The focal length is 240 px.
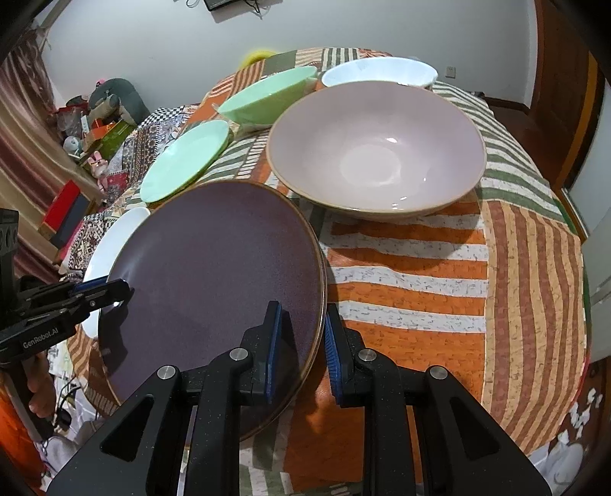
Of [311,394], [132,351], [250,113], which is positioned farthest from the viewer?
[250,113]

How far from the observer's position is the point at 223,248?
6.26 inches

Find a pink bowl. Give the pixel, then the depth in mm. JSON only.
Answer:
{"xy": [376, 147], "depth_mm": 192}

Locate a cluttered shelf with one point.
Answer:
[88, 126]

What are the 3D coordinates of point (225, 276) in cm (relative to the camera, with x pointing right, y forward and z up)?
(-4.8, 14.9, -1.4)

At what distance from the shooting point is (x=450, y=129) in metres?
0.137

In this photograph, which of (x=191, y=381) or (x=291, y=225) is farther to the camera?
(x=291, y=225)

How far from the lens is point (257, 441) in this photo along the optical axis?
106 mm

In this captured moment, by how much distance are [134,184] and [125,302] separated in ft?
2.612

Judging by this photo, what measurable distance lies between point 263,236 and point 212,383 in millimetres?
101

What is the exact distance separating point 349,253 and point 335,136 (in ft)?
0.369

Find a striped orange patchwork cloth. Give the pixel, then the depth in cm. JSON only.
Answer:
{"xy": [439, 267], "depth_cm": 13.5}

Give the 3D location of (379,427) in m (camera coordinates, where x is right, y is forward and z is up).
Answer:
(0.021, 0.046, -0.045)

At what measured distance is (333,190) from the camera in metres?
0.175

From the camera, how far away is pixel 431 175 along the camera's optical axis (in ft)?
0.513

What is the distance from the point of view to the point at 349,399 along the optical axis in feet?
0.210

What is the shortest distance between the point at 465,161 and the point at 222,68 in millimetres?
1622

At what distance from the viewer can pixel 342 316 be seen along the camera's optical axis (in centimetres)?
13.5

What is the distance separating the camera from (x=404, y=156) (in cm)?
17.8

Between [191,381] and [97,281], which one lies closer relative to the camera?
[191,381]
